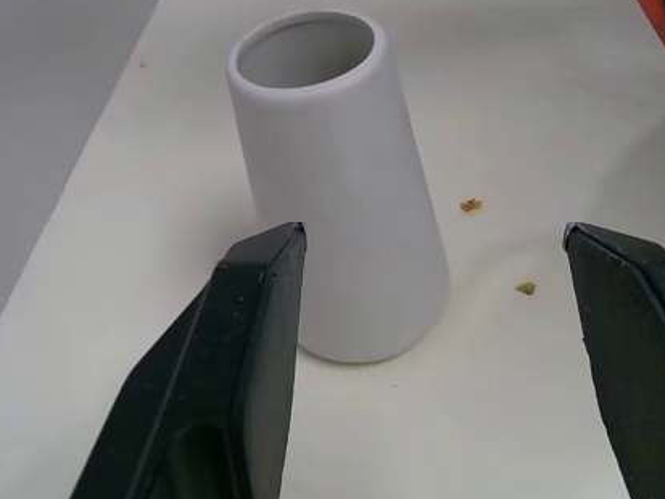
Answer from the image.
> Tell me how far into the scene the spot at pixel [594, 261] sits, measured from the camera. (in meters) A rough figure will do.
It's about 0.09m away.
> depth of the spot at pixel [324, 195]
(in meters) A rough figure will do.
The depth is 0.20m.
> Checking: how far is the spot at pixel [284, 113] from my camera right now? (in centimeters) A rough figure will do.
Close to 18cm.
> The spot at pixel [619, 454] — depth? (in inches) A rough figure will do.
The depth is 3in.
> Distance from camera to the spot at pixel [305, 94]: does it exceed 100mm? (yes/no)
yes
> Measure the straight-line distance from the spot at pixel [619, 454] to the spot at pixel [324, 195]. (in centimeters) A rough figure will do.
I'd say 13cm.
